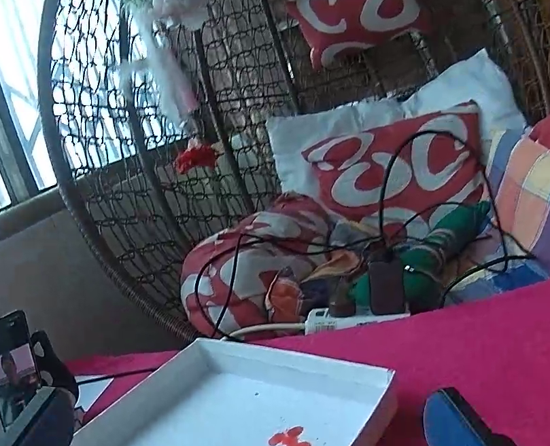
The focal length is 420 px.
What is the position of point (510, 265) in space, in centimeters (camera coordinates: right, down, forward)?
(30.4, 4.7, 47.8)

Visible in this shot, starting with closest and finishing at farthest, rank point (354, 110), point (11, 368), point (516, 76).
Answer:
point (11, 368) → point (516, 76) → point (354, 110)

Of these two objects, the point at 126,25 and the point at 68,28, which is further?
the point at 126,25

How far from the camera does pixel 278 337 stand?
1.699 feet

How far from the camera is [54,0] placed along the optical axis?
21.75 inches

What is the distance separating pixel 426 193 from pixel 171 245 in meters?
0.482

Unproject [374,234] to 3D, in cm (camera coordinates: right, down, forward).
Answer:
(18.8, 2.0, 78.0)

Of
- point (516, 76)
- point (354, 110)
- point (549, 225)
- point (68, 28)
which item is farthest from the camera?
point (354, 110)

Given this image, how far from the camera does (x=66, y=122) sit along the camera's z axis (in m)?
0.617

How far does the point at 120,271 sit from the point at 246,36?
0.657m

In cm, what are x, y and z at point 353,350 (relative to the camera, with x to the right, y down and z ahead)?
(8.1, 12.9, 40.9)

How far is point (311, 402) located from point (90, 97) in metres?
0.630

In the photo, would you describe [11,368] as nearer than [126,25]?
Yes

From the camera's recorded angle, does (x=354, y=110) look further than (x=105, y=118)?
Yes

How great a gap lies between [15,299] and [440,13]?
1.052m

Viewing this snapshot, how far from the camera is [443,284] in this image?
517 mm

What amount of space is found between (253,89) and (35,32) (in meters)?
0.659

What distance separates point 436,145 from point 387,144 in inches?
4.01

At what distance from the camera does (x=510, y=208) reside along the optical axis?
0.545 m

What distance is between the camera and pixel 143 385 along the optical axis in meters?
0.404

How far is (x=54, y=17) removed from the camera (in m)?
0.561

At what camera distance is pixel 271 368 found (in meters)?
0.393

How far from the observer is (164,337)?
0.901 meters
